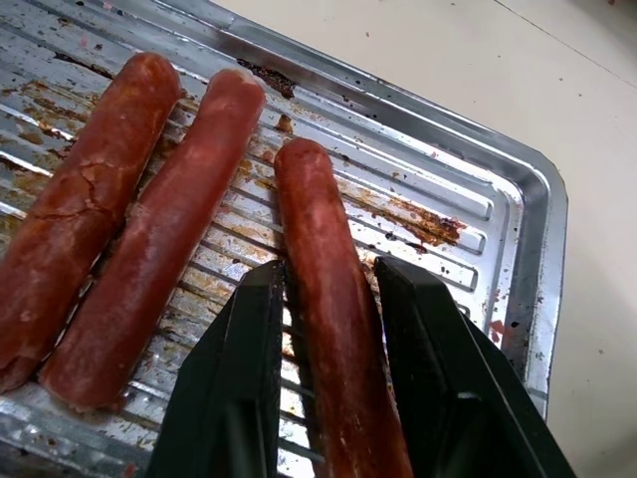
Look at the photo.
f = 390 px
Given 200 millimetres, is the sausage seen at (333, 309) nearer the camera than that? Yes or no?
Answer:
Yes
I want to know how far pixel (132, 98) is from the camera. (in millimetres)
Answer:
101 millimetres
How far into the scene is pixel (585, 102), counting from the camera in millimetres?
Answer:
174 millimetres
Can you tell me whether pixel (428, 294) or pixel (90, 104) is closer to the camera?
Answer:
Pixel (428, 294)
From this vantage point, how far off is pixel (333, 40) in millimetres?
Answer:
154 millimetres
How far away from the viewer does pixel (551, 395) sit in millimetres?
Answer:
117 millimetres
the camera and pixel (300, 122) more than 200 millimetres apart? Yes or no?
Answer:
No
What's the as-the-crow-flies distance from pixel (300, 122) to the sausage seen at (333, 309) in millimetres?
Answer:
68 millimetres
